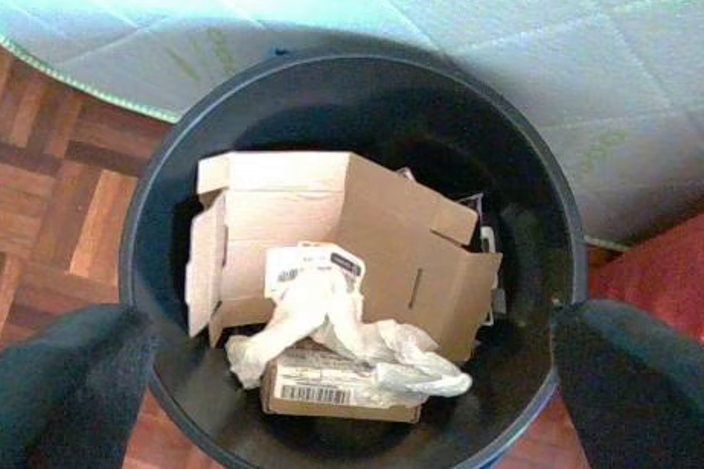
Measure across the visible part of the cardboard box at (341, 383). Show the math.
True span ≈ 4.7 cm
Opposite edges: (339, 416), (343, 358)
Span in pixels = √((343 - 339)² + (416 - 358)²) = 58 px
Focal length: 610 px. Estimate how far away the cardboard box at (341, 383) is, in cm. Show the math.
Distance = focal length · true span / span in pixels = 610 · 4.7 / 58 = 49.4 cm
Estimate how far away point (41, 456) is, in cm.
6.4
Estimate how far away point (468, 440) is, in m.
0.405
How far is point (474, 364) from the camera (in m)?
0.482
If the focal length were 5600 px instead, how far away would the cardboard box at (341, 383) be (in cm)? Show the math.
Distance = focal length · true span / span in pixels = 5600 · 4.7 / 58 = 453.8 cm
